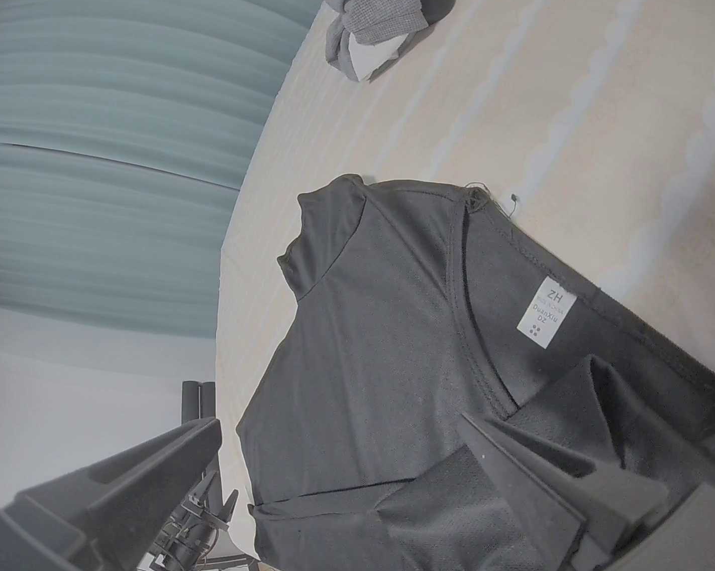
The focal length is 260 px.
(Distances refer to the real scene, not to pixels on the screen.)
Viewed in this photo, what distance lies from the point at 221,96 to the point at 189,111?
0.182m

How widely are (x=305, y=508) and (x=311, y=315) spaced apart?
0.240m

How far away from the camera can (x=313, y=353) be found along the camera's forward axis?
29.9cm

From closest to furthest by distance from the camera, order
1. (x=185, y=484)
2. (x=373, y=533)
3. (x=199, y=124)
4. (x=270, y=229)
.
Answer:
(x=185, y=484)
(x=373, y=533)
(x=270, y=229)
(x=199, y=124)

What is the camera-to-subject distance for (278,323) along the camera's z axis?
419mm

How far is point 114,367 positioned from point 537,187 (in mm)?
2722

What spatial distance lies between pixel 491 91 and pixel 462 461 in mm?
255

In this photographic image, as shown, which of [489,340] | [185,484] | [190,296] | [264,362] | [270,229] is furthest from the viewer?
[190,296]

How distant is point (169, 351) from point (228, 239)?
163.9 centimetres

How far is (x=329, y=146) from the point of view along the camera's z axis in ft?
1.219

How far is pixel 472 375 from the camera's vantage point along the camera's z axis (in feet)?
0.471

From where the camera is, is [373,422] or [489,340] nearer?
[489,340]

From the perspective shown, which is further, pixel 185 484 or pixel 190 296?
pixel 190 296

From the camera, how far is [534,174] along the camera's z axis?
13.5cm

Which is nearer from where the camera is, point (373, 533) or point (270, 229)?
point (373, 533)

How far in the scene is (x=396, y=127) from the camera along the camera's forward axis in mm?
247

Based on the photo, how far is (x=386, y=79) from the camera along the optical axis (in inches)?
10.81

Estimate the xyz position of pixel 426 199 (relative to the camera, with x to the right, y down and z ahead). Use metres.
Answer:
(0.054, -0.066, 0.195)

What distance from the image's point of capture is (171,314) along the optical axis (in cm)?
193.8

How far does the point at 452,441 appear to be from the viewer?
144 millimetres

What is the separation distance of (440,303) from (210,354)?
8.669 ft

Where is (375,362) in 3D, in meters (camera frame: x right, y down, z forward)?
(0.016, 0.064, 0.214)

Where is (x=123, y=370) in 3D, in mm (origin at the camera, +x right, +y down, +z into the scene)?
(-1977, 725, 1648)
